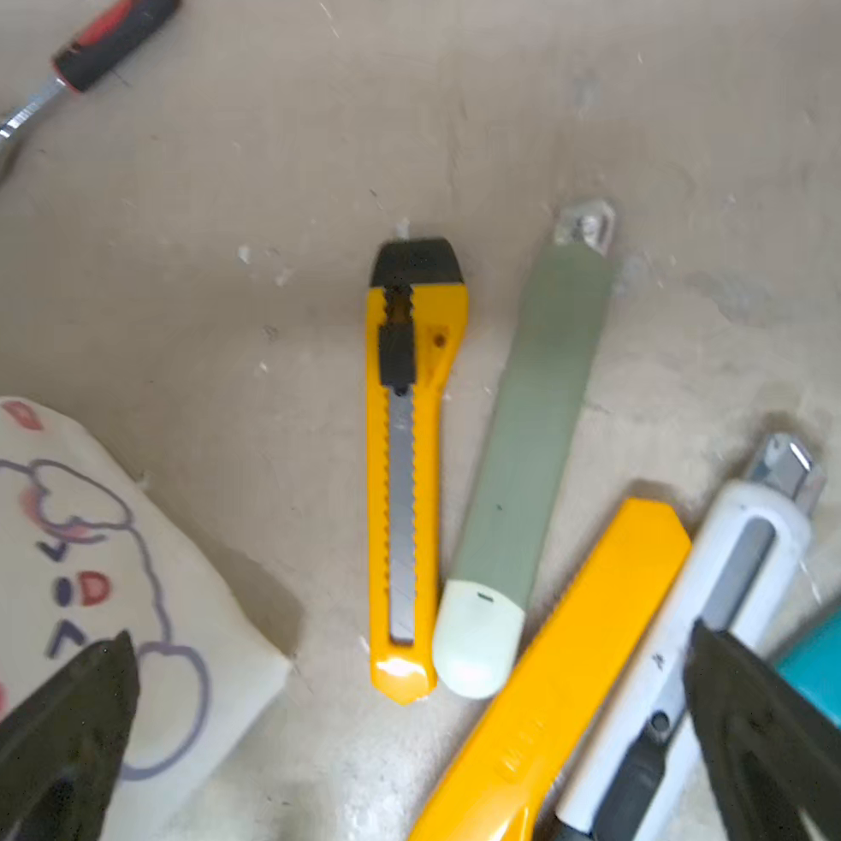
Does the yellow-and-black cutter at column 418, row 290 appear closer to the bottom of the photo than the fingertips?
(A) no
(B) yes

A

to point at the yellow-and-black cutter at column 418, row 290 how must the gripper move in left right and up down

0.003 m right, 0.009 m up.

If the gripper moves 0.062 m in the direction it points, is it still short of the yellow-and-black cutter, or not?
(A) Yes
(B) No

A

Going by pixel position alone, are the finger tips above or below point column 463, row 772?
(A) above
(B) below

A

